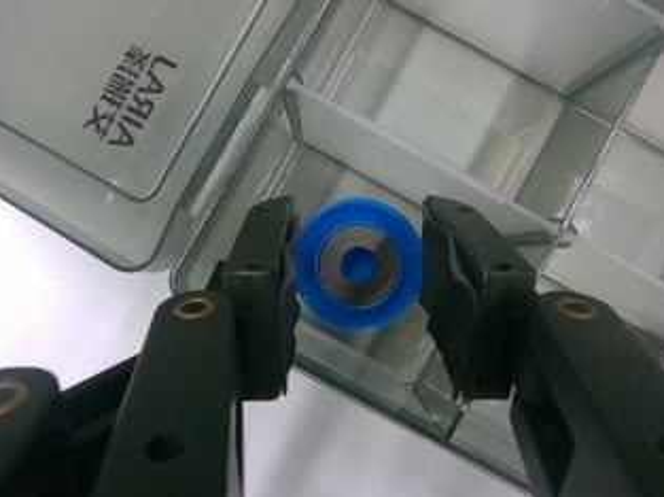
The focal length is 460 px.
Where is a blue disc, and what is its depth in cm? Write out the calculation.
Location: (357, 251)
Edges: (358, 198), (358, 328)
Span in the image = 328 - 198 = 130 px
Actual span ≈ 2.7 cm
Depth = focal length · actual span / span in the image = 460 · 2.7 / 130 = 9.6 cm
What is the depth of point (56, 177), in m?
0.12
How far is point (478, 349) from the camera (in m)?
0.08
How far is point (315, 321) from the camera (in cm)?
13.3
